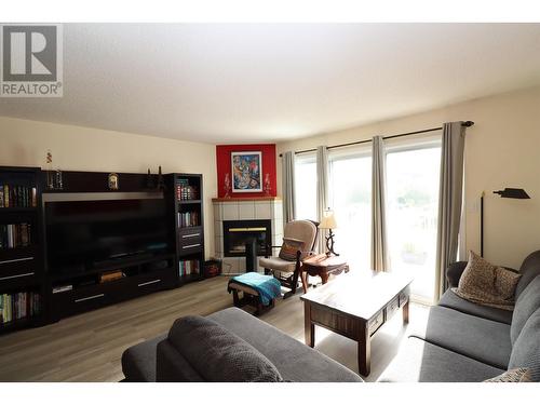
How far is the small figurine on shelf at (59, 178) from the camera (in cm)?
302.0
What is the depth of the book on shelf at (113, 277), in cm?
323.4
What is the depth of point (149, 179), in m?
3.729
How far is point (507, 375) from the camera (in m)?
0.856
